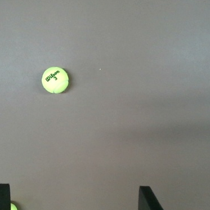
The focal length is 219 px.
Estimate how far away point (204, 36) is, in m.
0.582
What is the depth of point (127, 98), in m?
0.610
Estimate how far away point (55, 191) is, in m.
0.655
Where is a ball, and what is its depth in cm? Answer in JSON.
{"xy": [55, 80], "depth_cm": 54.6}
